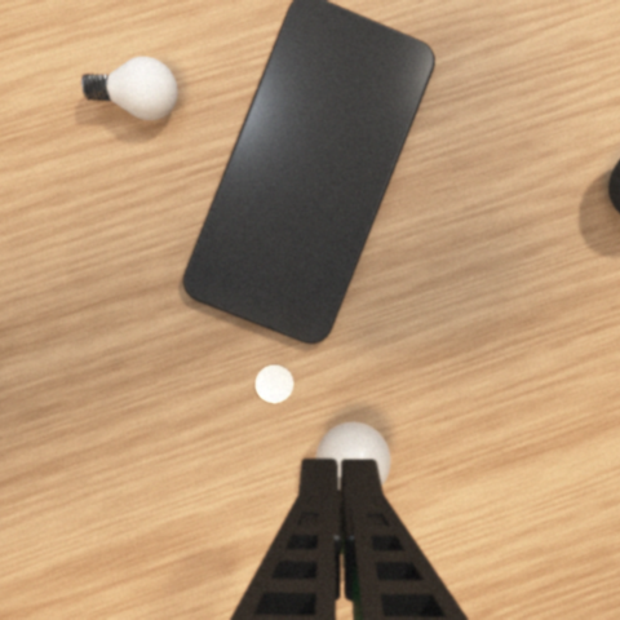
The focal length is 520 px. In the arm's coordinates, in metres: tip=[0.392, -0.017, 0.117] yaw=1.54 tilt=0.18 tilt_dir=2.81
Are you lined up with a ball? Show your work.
Ball: at (355, 446)
Spot straight below the gripper: (320, 408)
Gap right in the image ≈ 0.013 m
Gap up in the image ≈ -0.010 m
Image right, in the arm's axes = (cos(yaw), sin(yaw)) = (cos(1.54), sin(1.54)) = (0.031, 1.000)
Image up, in the arm's axes = (-sin(yaw), cos(yaw)) = (-1.000, 0.031)
Move = gap right × image right + gap up × image up = 0.013 × (0.031, 1.000) + (-0.010) × (-1.000, 0.031) = (0.010, 0.013) m
Target = tip + move = (0.392, -0.017) + (0.010, 0.013) = (0.402, -0.004) m
Length of the move = √(0.010² + 0.013²) = 0.016 m
Lined up (within 0.02 m)? 0.016 < 0.02, so yes
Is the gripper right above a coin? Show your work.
Coin: at (274, 382)
Spot straight below the gripper: (320, 408)
Gap right in the image ≈ -0.023 m
Gap up in the image ≈ 0.013 m
Image right, in the arm's axes = (cos(yaw), sin(yaw)) = (cos(1.54), sin(1.54)) = (0.031, 1.000)
Image up, in the arm's axes = (-sin(yaw), cos(yaw)) = (-1.000, 0.031)
Move = gap right × image right + gap up × image up = -0.023 × (0.031, 1.000) + 0.013 × (-1.000, 0.031) = (-0.014, -0.023) m
Target = tip + move = (0.392, -0.017) + (-0.014, -0.023) = (0.378, -0.040) m
Length of the move = √((-0.014)² + (-0.023)²) = 0.027 m
Lined up (within 0.02 m)? 0.027 ≥ 0.02, so no
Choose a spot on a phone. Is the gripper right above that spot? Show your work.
Phone: at (309, 171)
Spot straight below the gripper: (320, 408)
Gap right in the image ≈ -0.008 m
Gap up in the image ≈ 0.115 m
Image right, in the arm's axes = (cos(yaw), sin(yaw)) = (cos(1.54), sin(1.54)) = (0.031, 1.000)
Image up, in the arm's axes = (-sin(yaw), cos(yaw)) = (-1.000, 0.031)
Move = gap right × image right + gap up × image up = -0.008 × (0.031, 1.000) + 0.115 × (-1.000, 0.031) = (-0.115, -0.004) m
Target = tip + move = (0.392, -0.017) + (-0.115, -0.004) = (0.277, -0.021) m
Length of the move = √((-0.115)² + (-0.004)²) = 0.115 m
Lined up (within 0.02 m)? 0.115 ≥ 0.02, so no
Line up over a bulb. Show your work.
Bulb: at (134, 88)
Spot straight below the gripper: (320, 408)
Gap right in the image ≈ -0.083 m
Gap up in the image ≈ 0.144 m
Image right, in the arm's axes = (cos(yaw), sin(yaw)) = (cos(1.54), sin(1.54)) = (0.031, 1.000)
Image up, in the arm's axes = (-sin(yaw), cos(yaw)) = (-1.000, 0.031)
Move = gap right × image right + gap up × image up = -0.083 × (0.031, 1.000) + 0.144 × (-1.000, 0.031) = (-0.147, -0.079) m
Target = tip + move = (0.392, -0.017) + (-0.147, -0.079) = (0.245, -0.096) m
Length of the move = √((-0.147)² + (-0.079)²) = 0.167 m
Already lined up (within 0.02 m)? 0.167 ≥ 0.02, so no
